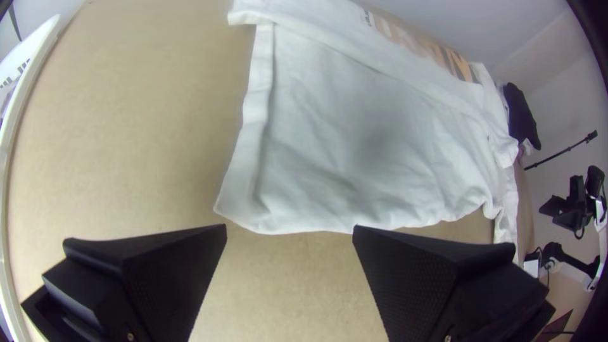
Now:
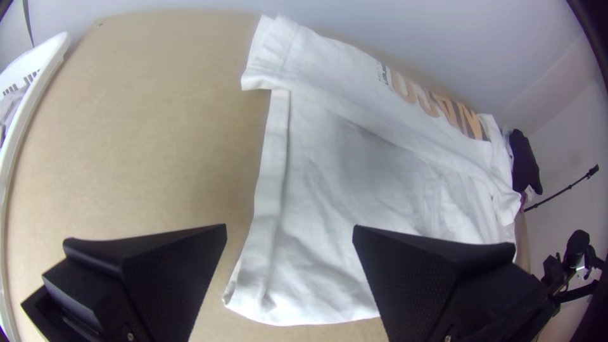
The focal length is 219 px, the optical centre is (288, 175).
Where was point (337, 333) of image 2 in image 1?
[338, 249]
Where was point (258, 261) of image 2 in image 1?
[247, 162]
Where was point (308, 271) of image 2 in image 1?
[300, 173]
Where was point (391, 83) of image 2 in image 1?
[375, 25]
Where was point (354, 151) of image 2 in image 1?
[340, 74]
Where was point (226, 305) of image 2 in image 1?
[218, 211]
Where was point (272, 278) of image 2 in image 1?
[262, 180]
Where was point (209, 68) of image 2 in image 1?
[197, 15]
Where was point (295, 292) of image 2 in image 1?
[287, 194]
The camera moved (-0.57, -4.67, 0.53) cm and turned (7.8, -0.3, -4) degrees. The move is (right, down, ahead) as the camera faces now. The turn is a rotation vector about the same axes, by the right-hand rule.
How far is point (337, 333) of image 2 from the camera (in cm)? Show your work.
Same point in image 1: (338, 249)
Lens distortion: too large to triangulate
Depth ~ 13.3 cm
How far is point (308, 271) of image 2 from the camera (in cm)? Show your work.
Same point in image 1: (300, 173)
Lens distortion: too large to triangulate
Depth ~ 14.0 cm
